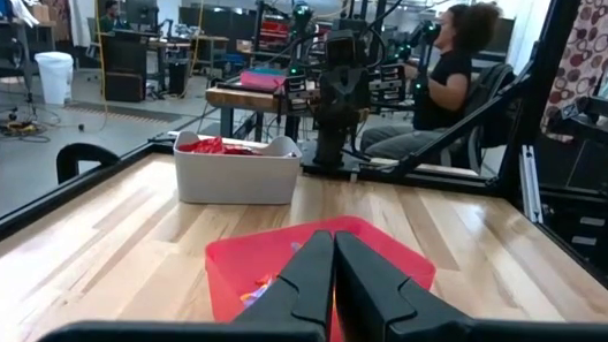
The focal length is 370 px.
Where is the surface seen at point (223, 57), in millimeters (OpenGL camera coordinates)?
(-1119, 1588, -5252)

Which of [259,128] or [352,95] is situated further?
[259,128]

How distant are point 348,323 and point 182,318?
0.294 metres

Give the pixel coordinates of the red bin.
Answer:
(411, 266)

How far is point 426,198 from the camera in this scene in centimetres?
69.6

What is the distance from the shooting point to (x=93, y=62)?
16.872 ft

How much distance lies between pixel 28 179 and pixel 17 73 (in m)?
2.546

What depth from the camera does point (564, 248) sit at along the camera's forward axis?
0.557 metres

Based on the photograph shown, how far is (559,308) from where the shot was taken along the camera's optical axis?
1.357 feet

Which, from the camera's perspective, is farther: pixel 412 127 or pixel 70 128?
pixel 70 128

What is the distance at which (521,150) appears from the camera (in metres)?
0.715

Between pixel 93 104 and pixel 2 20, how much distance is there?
137.0cm

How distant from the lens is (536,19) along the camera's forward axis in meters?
4.113

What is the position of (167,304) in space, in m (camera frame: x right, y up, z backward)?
(-0.130, -0.127, -0.349)

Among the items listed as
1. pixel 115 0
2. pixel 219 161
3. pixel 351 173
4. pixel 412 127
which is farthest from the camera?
pixel 115 0

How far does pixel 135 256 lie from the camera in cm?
41.7

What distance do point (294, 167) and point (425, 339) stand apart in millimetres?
525

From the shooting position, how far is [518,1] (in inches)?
170.31
